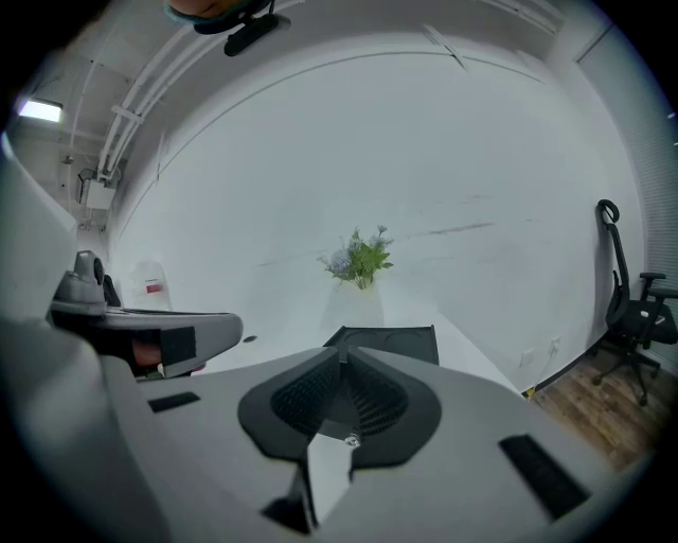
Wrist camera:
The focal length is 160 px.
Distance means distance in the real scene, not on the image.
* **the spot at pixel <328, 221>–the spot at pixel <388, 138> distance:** 391 mm
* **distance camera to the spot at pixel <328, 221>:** 558 mm
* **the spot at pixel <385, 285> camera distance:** 542 mm
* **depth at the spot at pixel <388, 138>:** 486 mm
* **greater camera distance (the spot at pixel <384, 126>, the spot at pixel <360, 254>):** The spot at pixel <384, 126>
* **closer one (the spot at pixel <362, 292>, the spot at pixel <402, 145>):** The spot at pixel <362, 292>
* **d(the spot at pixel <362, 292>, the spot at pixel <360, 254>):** 105 mm
